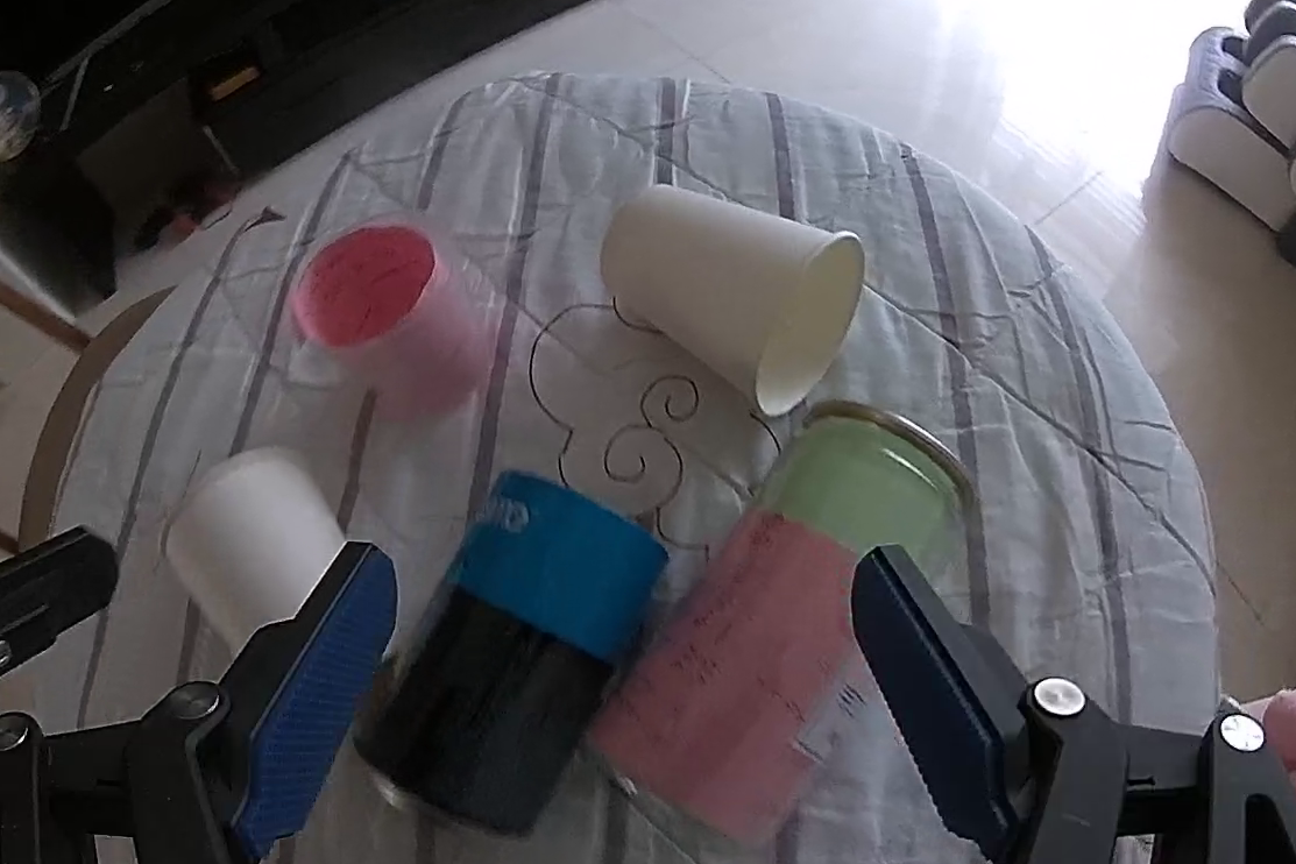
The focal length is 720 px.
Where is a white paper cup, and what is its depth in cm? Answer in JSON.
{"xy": [739, 290], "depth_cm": 23.8}
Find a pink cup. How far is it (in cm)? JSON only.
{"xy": [390, 319], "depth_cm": 26.2}
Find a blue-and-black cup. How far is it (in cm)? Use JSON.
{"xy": [518, 657], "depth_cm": 19.2}
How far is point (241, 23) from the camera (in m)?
1.191
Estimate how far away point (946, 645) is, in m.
0.085
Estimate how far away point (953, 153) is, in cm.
126.0
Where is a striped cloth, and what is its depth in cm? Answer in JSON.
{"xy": [1042, 505], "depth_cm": 23.8}
